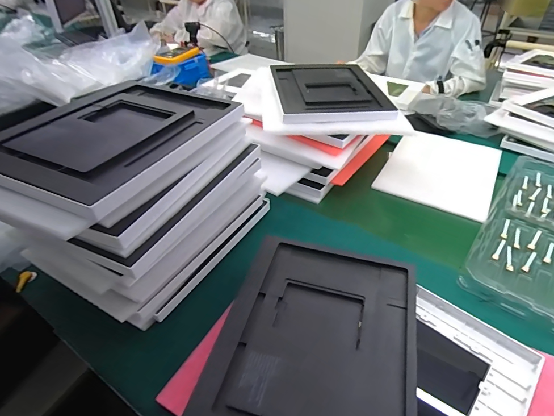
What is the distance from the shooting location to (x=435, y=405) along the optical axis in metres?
0.368

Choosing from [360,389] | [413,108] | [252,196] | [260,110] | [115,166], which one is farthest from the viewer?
[413,108]

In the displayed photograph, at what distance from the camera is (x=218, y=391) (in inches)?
14.90

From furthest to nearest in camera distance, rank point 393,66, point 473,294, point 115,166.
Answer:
point 393,66 > point 473,294 > point 115,166

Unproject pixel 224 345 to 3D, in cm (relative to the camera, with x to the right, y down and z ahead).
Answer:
(-6.5, 17.1, 41.1)

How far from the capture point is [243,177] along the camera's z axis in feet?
1.901

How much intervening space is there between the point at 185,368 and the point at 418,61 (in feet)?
4.524

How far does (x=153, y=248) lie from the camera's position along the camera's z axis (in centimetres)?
40.9

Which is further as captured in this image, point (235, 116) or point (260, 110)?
point (260, 110)

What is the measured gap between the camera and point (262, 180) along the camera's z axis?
637mm

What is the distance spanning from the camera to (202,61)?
4.266ft

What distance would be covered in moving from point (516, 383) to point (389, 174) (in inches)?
20.52

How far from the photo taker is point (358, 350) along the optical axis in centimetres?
41.0

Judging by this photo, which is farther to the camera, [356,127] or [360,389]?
[356,127]

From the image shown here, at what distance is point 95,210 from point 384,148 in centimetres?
73.1

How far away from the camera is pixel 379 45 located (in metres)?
1.376

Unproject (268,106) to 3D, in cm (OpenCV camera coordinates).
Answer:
(-1.7, -22.7, 73.7)

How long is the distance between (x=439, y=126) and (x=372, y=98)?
328 millimetres

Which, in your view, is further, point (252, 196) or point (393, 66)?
point (393, 66)

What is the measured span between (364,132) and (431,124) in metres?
0.377

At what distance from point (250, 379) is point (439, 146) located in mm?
774

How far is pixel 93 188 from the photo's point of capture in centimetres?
36.5

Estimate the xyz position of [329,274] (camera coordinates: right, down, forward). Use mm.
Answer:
(82, 103, 503)
